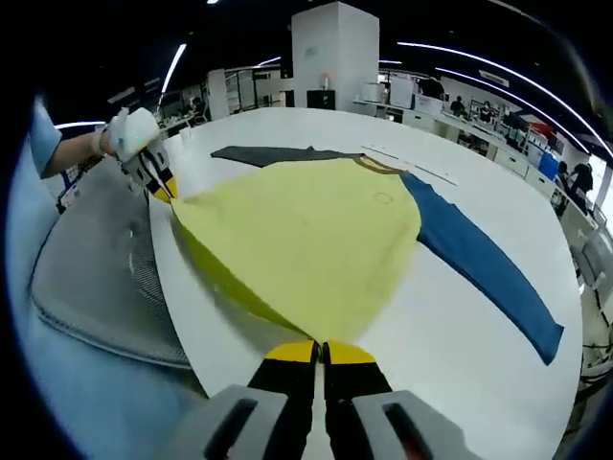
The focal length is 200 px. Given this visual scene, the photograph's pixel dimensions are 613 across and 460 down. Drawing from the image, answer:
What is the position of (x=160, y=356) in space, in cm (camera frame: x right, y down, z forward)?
(-14.7, 10.3, 12.4)

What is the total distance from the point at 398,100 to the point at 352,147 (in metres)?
2.122

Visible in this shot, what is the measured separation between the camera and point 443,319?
167 mm

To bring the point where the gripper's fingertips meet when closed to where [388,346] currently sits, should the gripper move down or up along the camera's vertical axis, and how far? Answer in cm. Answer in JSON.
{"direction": "down", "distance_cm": 3.3}

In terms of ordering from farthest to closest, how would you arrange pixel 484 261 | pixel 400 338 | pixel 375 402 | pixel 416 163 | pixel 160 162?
pixel 416 163, pixel 160 162, pixel 484 261, pixel 400 338, pixel 375 402

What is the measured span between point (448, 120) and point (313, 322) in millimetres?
2818

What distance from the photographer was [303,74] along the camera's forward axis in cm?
230.3

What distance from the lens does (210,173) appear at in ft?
1.392

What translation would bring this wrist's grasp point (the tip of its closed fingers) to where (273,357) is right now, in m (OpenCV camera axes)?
(-0.032, -0.002, -0.044)

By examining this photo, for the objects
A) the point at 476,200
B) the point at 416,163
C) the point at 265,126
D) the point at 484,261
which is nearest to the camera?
the point at 484,261

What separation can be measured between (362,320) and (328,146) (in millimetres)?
492

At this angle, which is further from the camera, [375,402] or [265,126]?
[265,126]

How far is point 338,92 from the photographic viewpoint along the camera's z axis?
2164 millimetres

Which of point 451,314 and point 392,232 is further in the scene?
point 392,232

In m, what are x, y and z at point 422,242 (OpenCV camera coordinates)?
(0.141, -0.004, 0.246)

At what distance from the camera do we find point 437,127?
5.822ft

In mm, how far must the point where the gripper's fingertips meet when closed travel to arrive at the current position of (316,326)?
47

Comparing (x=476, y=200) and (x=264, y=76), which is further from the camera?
(x=264, y=76)

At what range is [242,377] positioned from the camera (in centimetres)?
13.5

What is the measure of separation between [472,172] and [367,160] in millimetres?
375

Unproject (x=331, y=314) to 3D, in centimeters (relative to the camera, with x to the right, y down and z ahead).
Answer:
(1.3, 6.3, 17.9)

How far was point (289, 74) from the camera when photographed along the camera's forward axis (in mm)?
2500

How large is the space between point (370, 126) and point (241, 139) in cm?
55.0

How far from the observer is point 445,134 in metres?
2.109

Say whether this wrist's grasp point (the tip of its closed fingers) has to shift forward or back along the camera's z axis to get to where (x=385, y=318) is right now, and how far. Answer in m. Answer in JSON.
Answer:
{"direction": "forward", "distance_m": 0.047}

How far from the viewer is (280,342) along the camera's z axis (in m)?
0.160

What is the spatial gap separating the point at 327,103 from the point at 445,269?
2841mm
